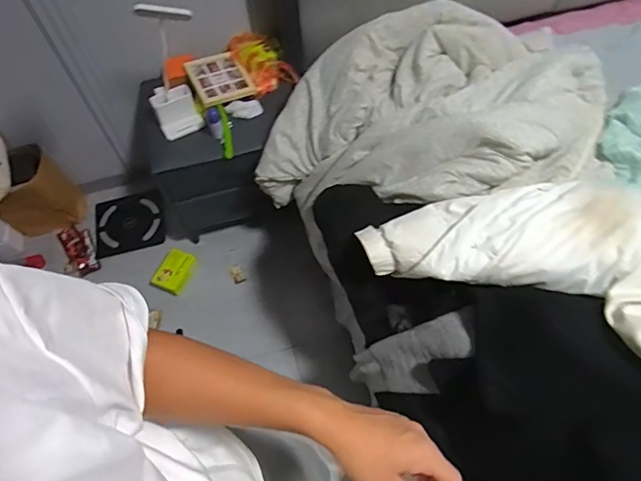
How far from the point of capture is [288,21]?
156.1 centimetres

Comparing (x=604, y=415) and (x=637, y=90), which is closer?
(x=604, y=415)

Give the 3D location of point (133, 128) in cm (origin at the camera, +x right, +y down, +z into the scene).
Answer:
(-69.6, -41.3, 174.3)

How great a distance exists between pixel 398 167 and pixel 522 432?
61.7cm

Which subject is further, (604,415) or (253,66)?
(253,66)

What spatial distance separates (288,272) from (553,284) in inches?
39.69

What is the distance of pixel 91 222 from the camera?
1.86 meters

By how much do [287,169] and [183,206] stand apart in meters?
0.46

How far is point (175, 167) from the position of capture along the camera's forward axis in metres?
1.44

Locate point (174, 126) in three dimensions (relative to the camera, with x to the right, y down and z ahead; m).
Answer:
(-0.461, -0.356, 1.477)

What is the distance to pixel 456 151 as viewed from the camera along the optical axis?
1124mm

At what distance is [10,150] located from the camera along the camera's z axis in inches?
64.11

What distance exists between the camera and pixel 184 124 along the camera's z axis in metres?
1.48

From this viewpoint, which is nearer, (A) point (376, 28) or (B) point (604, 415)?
(B) point (604, 415)

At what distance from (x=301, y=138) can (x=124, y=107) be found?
708 millimetres

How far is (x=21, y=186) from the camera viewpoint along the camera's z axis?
167.0 cm

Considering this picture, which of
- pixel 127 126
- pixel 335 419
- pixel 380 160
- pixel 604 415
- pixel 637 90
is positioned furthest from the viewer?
pixel 127 126

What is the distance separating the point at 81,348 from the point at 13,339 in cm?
7.7

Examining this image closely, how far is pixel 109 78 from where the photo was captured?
1504 millimetres

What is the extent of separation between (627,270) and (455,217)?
0.982 ft

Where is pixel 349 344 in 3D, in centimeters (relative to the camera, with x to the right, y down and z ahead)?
(8.9, 33.3, 152.0)

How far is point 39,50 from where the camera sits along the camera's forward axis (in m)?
1.40

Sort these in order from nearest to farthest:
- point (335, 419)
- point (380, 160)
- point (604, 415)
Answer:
point (335, 419)
point (604, 415)
point (380, 160)
